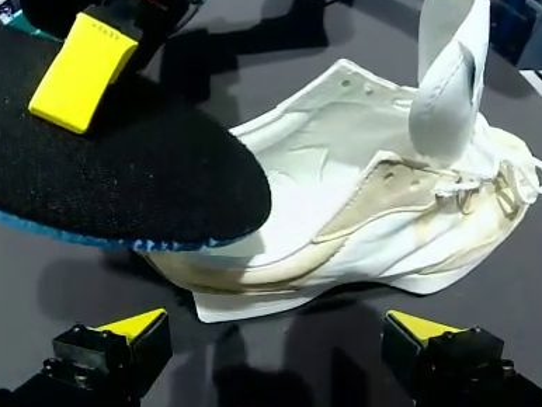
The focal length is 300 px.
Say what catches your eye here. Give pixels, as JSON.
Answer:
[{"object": "black insole", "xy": [35, 132]}]

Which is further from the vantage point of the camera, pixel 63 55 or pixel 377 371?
pixel 377 371

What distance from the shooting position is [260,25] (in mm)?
376

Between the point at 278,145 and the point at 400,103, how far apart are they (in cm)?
7.1

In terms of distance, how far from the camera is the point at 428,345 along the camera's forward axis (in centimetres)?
7.1

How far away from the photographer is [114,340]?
0.215ft

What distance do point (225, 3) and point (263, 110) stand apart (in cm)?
31.8

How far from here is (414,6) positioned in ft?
1.295

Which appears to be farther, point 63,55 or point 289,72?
point 289,72

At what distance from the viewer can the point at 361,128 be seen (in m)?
0.156

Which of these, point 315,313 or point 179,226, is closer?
point 179,226

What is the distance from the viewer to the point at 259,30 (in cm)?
37.0

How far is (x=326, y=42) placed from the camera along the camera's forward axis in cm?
33.8

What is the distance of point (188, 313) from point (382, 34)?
1.328 feet

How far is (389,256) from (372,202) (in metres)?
0.038

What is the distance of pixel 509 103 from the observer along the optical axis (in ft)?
0.862

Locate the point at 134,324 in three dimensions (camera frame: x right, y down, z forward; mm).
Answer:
(-46, 40, 85)

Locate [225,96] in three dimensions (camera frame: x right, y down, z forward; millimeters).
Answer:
(-50, -114, 301)
